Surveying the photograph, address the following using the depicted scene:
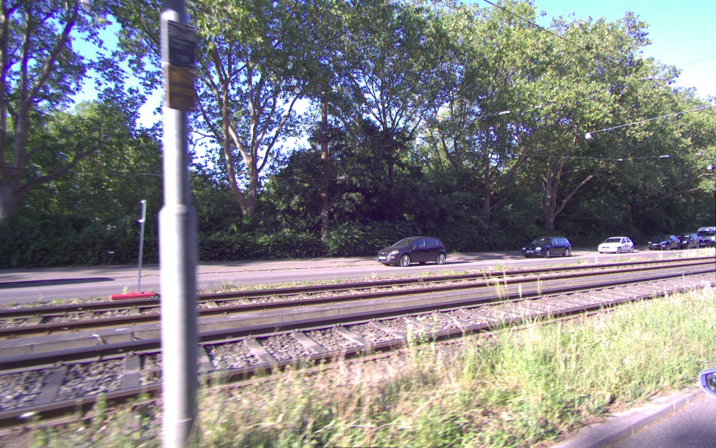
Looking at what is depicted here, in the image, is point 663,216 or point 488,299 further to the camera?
point 663,216

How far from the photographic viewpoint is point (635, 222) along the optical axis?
49.7 meters

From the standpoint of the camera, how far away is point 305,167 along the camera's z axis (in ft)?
71.5

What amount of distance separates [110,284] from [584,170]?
5081 cm

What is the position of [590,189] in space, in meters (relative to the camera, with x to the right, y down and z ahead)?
(28.53, -4.45, 45.66)

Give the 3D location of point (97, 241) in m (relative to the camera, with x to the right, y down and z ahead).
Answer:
(-11.84, 0.63, 16.54)

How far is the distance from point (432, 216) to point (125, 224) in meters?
20.9

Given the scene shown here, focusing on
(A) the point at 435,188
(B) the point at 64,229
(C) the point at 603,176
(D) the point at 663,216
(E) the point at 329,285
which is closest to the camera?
(E) the point at 329,285

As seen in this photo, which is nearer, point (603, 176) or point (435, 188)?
point (435, 188)

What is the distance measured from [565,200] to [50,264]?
1771 inches

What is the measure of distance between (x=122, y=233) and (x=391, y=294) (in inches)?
609

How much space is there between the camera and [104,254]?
16747 millimetres

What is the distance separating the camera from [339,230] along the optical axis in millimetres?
23153

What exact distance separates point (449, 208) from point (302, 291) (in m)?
22.0

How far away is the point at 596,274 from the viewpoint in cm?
1087

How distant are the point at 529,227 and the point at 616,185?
2135 cm

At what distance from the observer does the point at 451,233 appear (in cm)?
2864

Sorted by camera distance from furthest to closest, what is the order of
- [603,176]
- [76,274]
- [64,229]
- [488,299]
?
1. [603,176]
2. [64,229]
3. [76,274]
4. [488,299]

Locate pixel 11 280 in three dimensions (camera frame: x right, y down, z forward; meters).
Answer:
(-11.65, 1.72, 12.25)

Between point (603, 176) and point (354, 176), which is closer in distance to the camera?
point (354, 176)

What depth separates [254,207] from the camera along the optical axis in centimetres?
2316

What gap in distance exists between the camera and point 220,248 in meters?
19.6

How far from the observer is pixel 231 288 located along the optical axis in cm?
863
